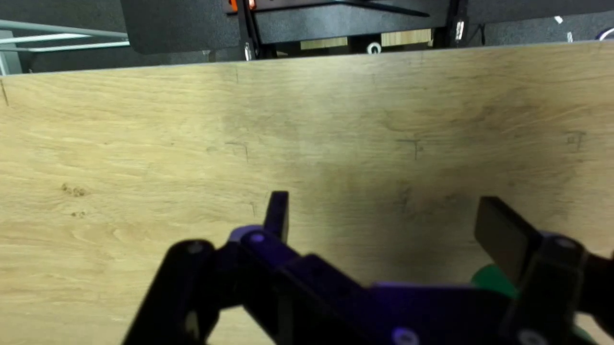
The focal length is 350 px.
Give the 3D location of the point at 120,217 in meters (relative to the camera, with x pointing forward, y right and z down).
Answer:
(0.350, -0.189, 0.044)

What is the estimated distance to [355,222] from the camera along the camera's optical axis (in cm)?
32.5

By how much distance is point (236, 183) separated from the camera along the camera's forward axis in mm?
324

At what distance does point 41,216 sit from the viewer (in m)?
0.360

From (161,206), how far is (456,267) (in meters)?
0.286

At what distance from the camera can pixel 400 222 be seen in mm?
320

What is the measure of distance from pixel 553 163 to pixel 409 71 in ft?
0.464

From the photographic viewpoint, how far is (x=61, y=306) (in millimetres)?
400

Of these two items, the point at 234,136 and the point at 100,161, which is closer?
the point at 234,136

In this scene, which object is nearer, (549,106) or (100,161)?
(549,106)

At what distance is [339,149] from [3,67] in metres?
1.427

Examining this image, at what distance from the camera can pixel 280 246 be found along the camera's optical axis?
0.112 metres

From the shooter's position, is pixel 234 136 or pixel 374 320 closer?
pixel 374 320

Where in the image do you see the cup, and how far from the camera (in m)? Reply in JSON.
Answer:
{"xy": [491, 279], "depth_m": 0.268}

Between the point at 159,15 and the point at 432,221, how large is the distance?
405 mm

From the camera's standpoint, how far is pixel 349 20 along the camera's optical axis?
0.413 m

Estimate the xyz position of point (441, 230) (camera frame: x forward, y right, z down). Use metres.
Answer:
(0.318, 0.118, 0.052)

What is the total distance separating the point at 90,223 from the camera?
0.356 meters
